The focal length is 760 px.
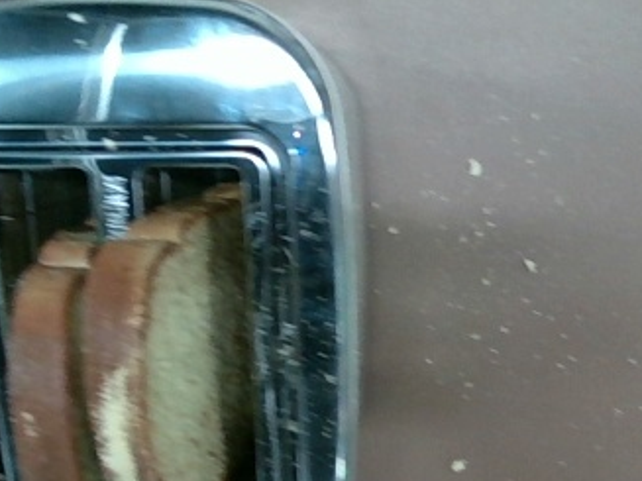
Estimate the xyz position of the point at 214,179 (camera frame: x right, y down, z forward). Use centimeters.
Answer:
(-3.8, -2.1, 28.3)

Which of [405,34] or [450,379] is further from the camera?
[450,379]

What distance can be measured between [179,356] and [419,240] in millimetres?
220

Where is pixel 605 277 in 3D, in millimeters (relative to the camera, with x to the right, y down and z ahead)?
(169, 22, 438)

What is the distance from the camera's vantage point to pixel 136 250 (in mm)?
237

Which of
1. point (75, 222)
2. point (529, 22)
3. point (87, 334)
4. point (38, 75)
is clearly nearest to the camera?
point (87, 334)

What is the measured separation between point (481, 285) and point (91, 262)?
25.7 cm

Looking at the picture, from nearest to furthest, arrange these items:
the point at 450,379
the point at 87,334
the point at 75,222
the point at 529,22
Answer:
1. the point at 87,334
2. the point at 75,222
3. the point at 529,22
4. the point at 450,379

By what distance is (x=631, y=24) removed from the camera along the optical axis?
41.4 centimetres

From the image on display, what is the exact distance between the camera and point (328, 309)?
0.872 ft

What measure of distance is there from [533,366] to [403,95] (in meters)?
0.178

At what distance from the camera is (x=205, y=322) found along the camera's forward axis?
0.899 feet

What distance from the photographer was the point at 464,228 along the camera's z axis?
1.441ft

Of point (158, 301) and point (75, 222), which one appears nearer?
point (158, 301)

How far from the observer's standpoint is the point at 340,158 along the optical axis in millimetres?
263

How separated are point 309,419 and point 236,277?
0.203 ft

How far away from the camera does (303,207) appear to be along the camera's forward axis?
0.259m

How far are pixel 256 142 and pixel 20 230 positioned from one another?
9.2cm

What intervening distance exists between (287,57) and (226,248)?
0.251 ft

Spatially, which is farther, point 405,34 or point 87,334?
point 405,34

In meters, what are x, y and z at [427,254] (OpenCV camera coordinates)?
(0.062, 0.009, 0.443)

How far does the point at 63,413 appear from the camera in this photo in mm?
229

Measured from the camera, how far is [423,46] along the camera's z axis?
42.5cm
